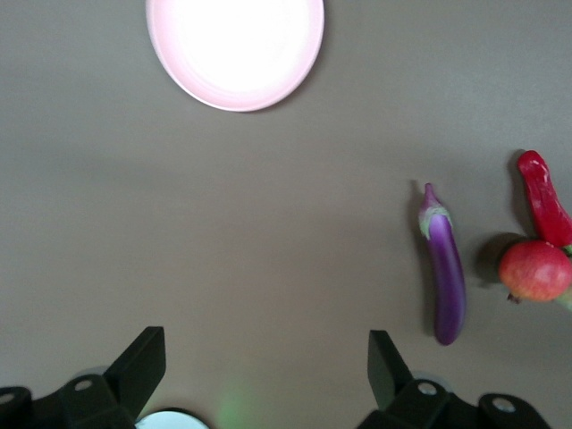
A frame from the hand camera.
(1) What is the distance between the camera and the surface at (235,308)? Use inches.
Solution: 21.1
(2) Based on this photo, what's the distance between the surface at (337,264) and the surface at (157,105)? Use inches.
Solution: 12.8
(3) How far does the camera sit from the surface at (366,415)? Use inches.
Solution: 23.3
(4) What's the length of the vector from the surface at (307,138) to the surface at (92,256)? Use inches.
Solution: 14.6
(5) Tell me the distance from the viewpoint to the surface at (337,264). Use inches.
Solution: 19.7
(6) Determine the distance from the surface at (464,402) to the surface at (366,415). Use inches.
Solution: 22.3
